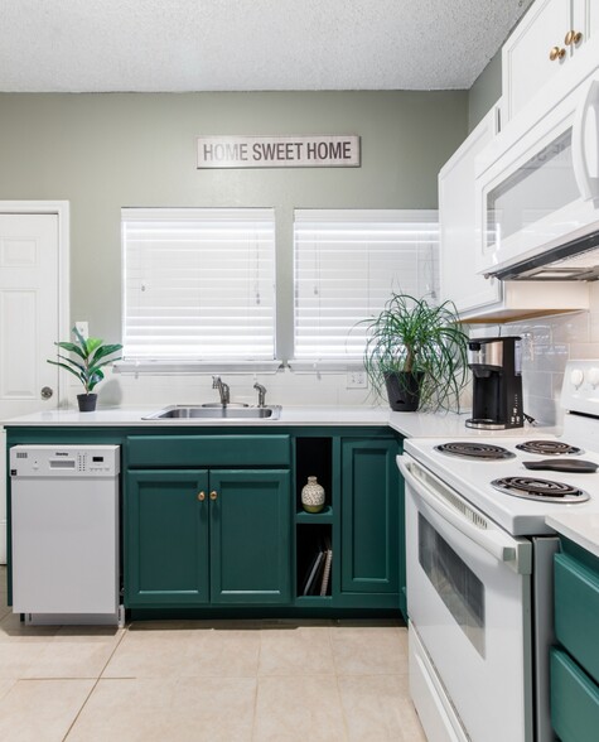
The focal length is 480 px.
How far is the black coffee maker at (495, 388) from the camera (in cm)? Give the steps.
Opposite edges: (496, 336), (496, 429)
Actual size ≈ 35.8 cm
Size in pixels = 429 − 336 = 93 px
Distance = focal length × actual size / size in pixels = 480 × 35.8 / 93 = 184.8 cm
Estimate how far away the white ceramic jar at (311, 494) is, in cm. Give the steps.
Opposite edges: (313, 476), (313, 513)
Actual size ≈ 16.6 cm
Size in pixels = 513 − 476 = 37 px
Distance = focal length × actual size / size in pixels = 480 × 16.6 / 37 = 215.4 cm
